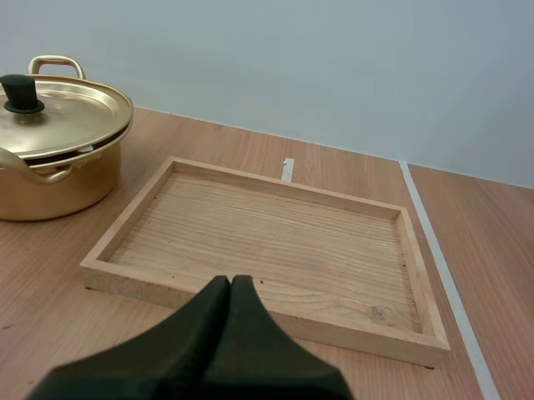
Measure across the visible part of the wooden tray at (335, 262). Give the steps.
Physical size ≈ 25.8 cm
Edge pixels: (116, 220), (430, 290)
Size in the image = sqrt((430 - 116)^2 + (290 - 220)^2) = 322 px
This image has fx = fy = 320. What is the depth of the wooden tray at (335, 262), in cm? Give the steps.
Distance from the camera = focal length * physical size / size in the image = 320 * 25.8 / 322 = 25.6 cm
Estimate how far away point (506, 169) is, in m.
0.458
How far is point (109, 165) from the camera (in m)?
0.294
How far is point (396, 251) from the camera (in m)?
0.308
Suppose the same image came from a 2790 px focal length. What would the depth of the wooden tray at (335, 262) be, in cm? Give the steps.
Distance from the camera = focal length * physical size / size in the image = 2790 * 25.8 / 322 = 223.5 cm
